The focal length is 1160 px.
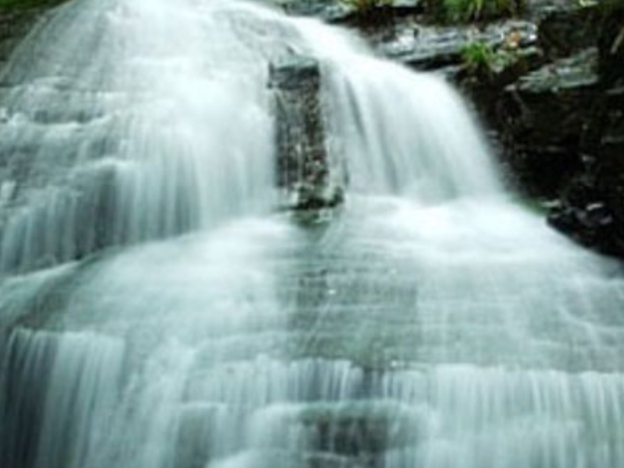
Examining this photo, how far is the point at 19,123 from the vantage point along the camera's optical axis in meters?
8.12

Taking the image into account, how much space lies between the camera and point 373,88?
8.94 m

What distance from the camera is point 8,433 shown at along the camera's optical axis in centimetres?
628

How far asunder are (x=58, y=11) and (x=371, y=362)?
19.3 feet

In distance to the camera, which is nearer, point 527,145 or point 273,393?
point 273,393

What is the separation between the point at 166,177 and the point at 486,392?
318 centimetres

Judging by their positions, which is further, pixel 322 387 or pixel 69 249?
pixel 69 249

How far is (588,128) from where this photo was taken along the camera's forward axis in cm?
755

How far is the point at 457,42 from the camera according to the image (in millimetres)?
9628

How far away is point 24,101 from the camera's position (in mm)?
8384

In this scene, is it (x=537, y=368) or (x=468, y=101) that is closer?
(x=537, y=368)

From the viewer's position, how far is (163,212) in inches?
307

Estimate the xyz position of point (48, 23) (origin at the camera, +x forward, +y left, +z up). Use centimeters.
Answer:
(996, 227, 182)

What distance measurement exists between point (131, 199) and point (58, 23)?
2.94 m

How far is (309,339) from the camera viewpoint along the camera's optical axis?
238 inches

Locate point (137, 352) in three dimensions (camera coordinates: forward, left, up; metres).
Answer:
(6.19, 0.94, -0.64)

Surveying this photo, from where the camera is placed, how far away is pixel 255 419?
5.69m

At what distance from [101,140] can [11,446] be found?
8.36ft

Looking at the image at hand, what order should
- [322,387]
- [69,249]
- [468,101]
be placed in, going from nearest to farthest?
[322,387]
[69,249]
[468,101]

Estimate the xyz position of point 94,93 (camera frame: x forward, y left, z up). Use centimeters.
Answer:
(872, 164, 106)

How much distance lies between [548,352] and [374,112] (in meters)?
3.29

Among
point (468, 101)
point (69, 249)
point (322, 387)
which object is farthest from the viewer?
point (468, 101)

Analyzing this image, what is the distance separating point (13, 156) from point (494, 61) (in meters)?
3.72
